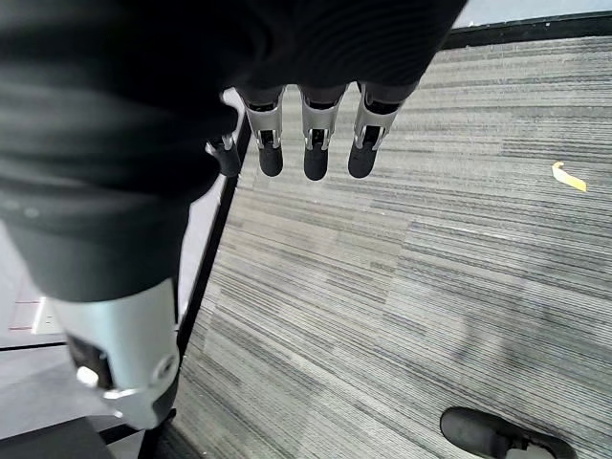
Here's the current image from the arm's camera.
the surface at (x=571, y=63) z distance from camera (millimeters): 532
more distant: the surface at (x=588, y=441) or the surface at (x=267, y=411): surface at (x=267, y=411)
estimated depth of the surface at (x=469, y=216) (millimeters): 583
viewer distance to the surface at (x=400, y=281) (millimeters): 628
